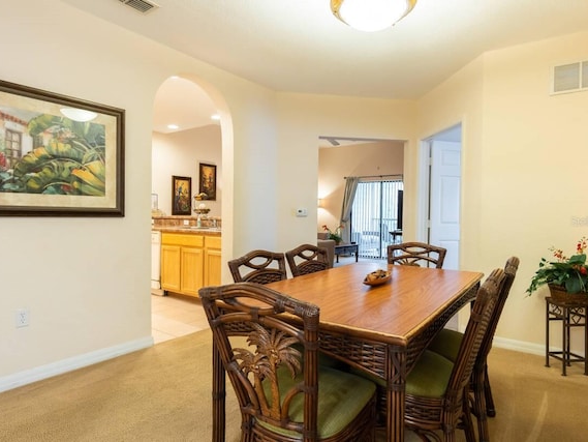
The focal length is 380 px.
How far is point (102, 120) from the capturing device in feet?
8.96

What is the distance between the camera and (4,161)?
2263 mm

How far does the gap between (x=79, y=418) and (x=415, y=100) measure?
4.47 metres

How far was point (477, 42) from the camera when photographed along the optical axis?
9.90 feet

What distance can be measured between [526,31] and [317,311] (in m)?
2.95

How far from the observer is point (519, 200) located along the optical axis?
3.08 metres

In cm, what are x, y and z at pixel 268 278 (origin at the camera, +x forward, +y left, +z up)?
(229, 16, -35)

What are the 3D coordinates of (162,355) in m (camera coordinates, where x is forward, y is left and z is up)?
(2.89, 1.01, -1.04)

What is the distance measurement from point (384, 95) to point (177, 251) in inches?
123

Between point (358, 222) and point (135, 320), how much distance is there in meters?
7.61

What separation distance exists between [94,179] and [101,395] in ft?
4.77

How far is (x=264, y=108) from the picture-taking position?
415 cm

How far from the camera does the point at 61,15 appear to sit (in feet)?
8.15

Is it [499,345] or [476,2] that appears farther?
[499,345]

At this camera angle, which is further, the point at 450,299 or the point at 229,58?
the point at 229,58

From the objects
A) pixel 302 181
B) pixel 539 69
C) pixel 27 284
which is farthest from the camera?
pixel 302 181

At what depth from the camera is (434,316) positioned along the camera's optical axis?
1417 mm

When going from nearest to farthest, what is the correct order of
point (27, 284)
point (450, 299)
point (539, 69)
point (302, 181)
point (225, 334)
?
point (225, 334)
point (450, 299)
point (27, 284)
point (539, 69)
point (302, 181)

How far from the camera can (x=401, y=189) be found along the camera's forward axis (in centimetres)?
923

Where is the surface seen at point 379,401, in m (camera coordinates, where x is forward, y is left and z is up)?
(1.56, -0.35, -0.74)

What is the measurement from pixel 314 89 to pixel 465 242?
7.45ft

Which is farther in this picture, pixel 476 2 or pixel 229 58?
pixel 229 58

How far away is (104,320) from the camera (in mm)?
2816
